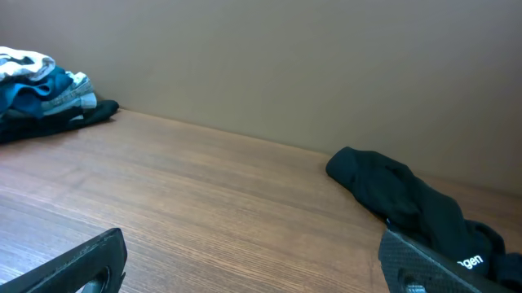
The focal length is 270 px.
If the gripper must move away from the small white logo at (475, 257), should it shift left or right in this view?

Left.

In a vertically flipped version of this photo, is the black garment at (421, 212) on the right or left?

Right.

